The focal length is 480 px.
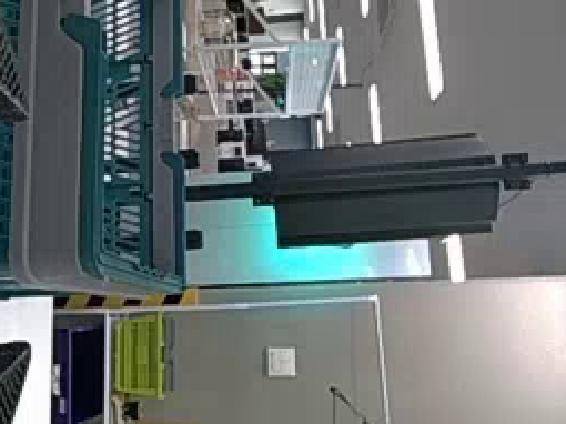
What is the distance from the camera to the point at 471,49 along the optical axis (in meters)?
3.987

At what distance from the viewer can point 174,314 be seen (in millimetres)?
2268

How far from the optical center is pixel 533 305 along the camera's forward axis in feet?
7.469

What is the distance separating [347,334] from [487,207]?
35.28 inches

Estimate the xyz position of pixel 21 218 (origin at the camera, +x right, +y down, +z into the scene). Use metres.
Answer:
(-0.163, 0.004, 0.280)

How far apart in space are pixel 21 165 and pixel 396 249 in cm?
219.6

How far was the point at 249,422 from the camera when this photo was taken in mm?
2162

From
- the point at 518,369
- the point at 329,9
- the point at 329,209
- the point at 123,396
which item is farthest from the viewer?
the point at 329,9

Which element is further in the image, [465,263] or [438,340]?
[465,263]

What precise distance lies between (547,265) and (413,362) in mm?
1220

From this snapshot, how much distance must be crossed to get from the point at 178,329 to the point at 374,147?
4.089 feet

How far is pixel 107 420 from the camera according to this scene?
5.789ft

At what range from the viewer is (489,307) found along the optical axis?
2270 millimetres

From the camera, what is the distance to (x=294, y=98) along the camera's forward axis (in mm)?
2437

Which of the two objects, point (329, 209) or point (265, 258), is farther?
point (265, 258)

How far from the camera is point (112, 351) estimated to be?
74.64 inches

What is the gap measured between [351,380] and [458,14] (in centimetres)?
333.3

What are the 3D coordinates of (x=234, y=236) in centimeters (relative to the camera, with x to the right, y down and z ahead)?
(-24.7, 12.2, 235.4)

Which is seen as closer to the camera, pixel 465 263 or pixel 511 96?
pixel 511 96

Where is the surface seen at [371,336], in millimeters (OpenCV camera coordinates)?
(393, 568, 2247)

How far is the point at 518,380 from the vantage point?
220.7cm

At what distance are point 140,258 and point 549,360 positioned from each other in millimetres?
2185

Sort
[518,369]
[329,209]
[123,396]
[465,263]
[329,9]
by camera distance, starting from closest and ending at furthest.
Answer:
[329,209] → [123,396] → [518,369] → [465,263] → [329,9]
